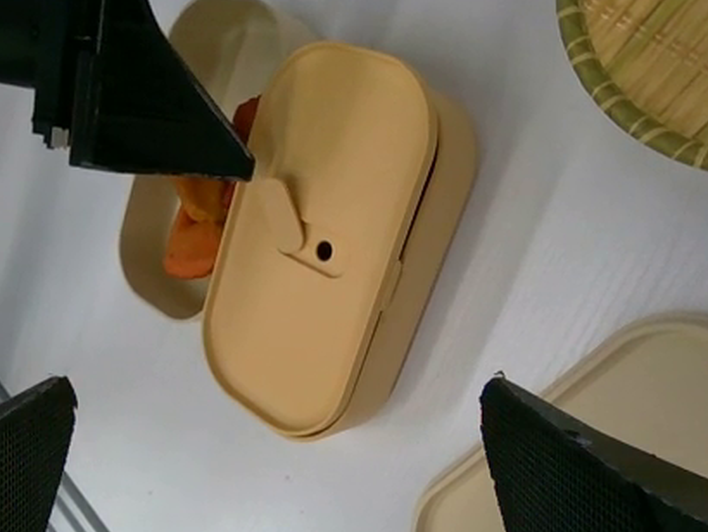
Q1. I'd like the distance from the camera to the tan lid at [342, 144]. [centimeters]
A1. 31.6 centimeters

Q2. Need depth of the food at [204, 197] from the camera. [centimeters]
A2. 41.2 centimeters

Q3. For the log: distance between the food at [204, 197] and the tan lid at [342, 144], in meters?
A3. 0.123 meters

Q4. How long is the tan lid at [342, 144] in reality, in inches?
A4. 7.4 inches

